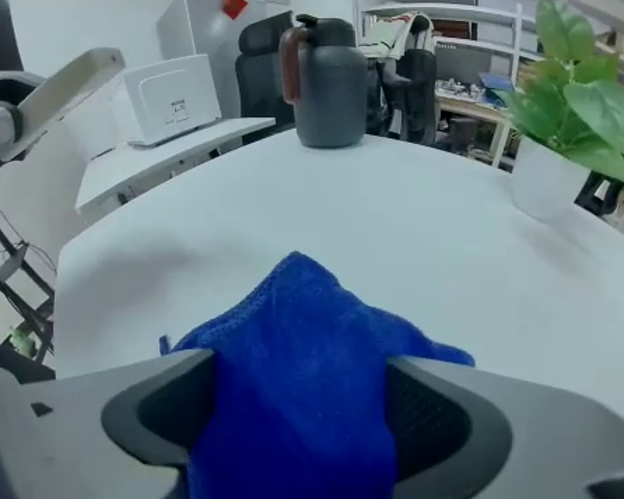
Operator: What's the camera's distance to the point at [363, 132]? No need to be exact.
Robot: 355 mm.
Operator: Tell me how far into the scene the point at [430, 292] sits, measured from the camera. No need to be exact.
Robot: 135 mm.
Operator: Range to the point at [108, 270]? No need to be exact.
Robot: 168 mm.
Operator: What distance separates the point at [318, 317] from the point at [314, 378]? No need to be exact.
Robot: 27 mm.
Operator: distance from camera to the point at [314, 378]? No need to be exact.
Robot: 79 mm.
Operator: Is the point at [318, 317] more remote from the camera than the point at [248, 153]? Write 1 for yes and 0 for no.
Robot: 0
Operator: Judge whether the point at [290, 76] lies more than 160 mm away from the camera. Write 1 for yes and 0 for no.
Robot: 1
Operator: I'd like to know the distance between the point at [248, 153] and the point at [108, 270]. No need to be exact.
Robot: 317 mm.
